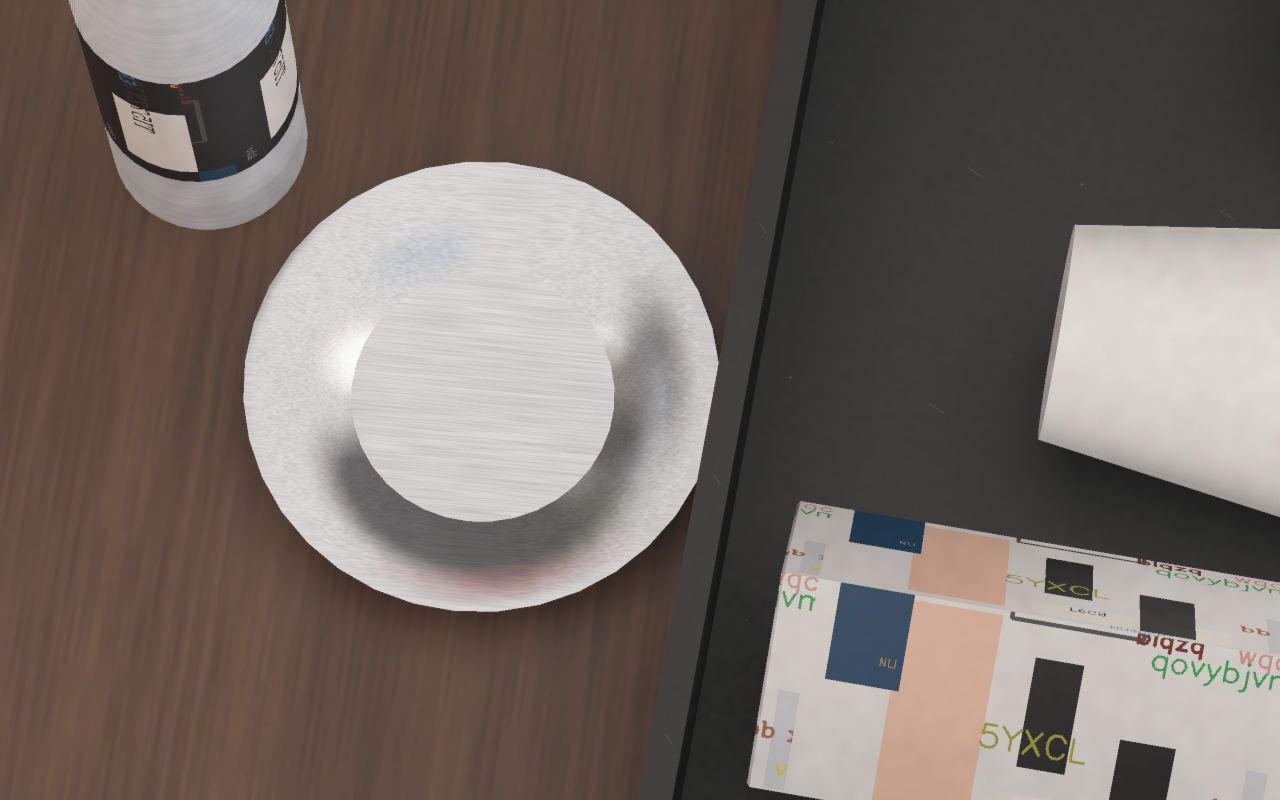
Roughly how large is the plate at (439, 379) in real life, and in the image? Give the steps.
Actual size ~ 13.9 cm
Opposite edges: (249, 344), (706, 428)
Size in pixels = sqrt((706 - 249)**2 + (428 - 344)**2) = 465 px
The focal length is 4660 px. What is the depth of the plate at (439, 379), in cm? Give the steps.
Distance = focal length * actual size / size in pixels = 4660 * 13.9 / 465 = 139.3 cm
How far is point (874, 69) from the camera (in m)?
1.438
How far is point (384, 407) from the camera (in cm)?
140.1
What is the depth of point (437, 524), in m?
1.387
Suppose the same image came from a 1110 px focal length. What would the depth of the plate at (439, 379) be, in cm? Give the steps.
Distance = focal length * actual size / size in pixels = 1110 * 13.9 / 465 = 33.2 cm
